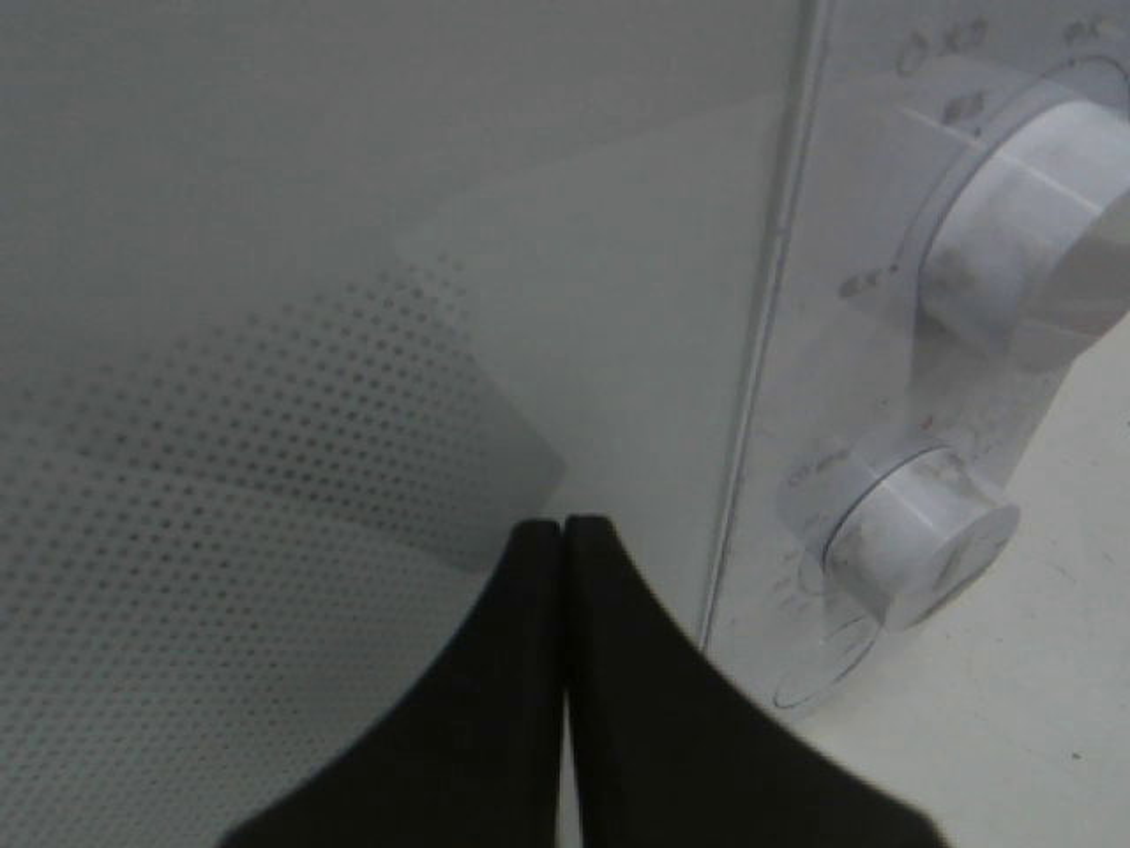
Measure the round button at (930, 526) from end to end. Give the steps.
Actual size ≈ 3.4 cm
Edge pixels: (858, 599), (980, 477)
Size in the image = √((980 − 858)² + (599 − 477)²) = 173 px
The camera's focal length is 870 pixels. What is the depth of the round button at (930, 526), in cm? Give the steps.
Depth = focal length × actual size ÷ size in the image = 870 × 3.4 ÷ 173 = 17.1 cm
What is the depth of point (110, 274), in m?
0.07
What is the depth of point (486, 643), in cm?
8.6
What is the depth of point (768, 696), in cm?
22.4
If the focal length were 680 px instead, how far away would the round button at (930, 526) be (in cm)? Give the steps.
Depth = focal length × actual size ÷ size in the image = 680 × 3.4 ÷ 173 = 13.4 cm
